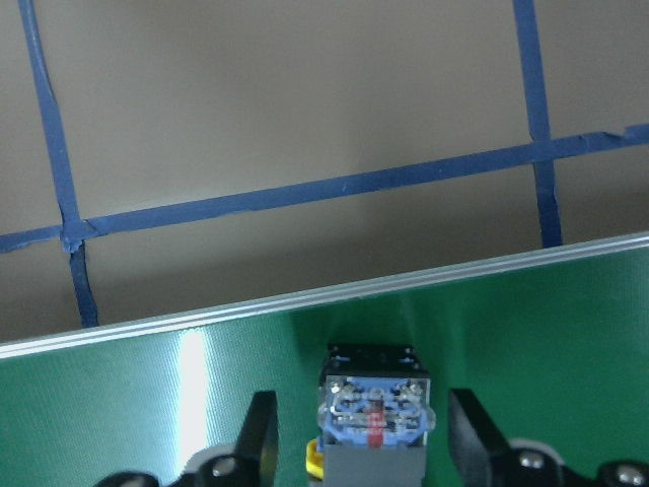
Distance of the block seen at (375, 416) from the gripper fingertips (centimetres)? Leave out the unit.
0.5
